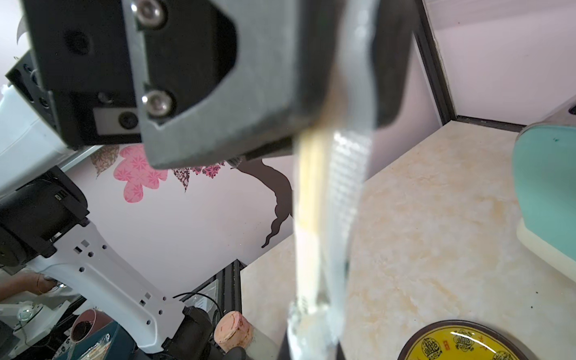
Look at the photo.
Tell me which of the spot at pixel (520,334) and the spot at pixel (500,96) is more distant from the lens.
The spot at pixel (500,96).
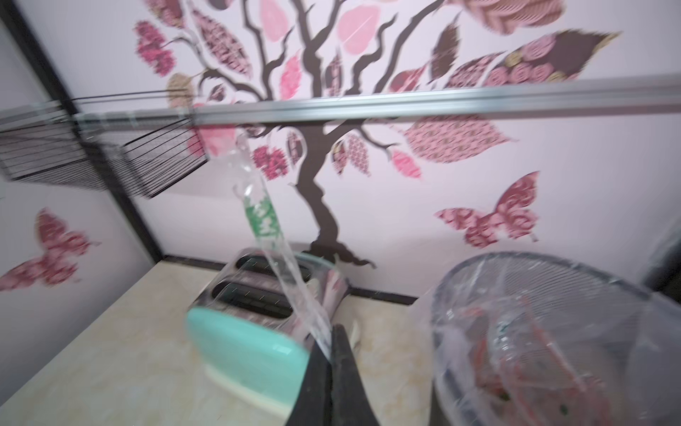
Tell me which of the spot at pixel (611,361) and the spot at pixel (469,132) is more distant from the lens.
The spot at pixel (469,132).
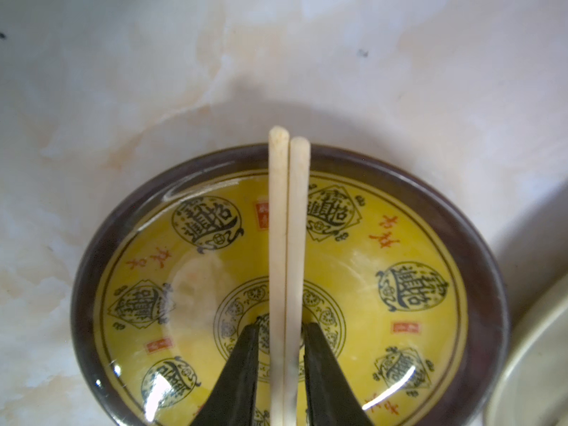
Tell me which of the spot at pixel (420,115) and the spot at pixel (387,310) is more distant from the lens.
The spot at pixel (387,310).
